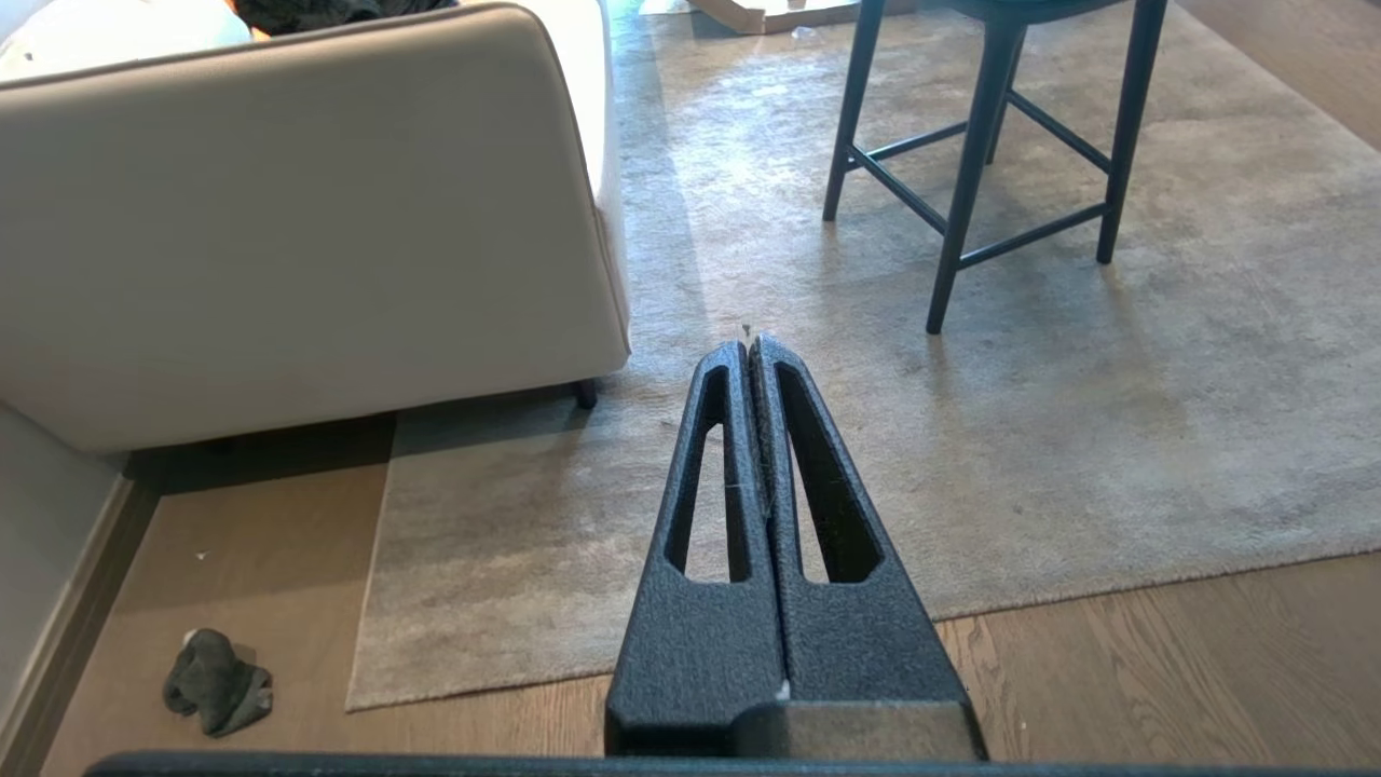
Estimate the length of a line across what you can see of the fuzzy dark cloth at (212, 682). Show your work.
Real size ~ 13.6 cm
Opposite edges: (177, 658), (262, 717)
Apparent size = sqrt((262 - 177)**2 + (717 - 658)**2) = 103 px
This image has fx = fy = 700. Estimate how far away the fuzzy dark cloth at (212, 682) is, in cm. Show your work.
Depth = focal length * real size / apparent size = 700 * 13.6 / 103 = 92.4 cm
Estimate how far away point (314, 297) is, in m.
0.86
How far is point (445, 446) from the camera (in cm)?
116.3
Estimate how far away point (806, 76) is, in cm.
181.0
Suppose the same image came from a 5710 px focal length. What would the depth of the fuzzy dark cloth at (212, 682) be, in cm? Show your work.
Depth = focal length * real size / apparent size = 5710 * 13.6 / 103 = 753.9 cm
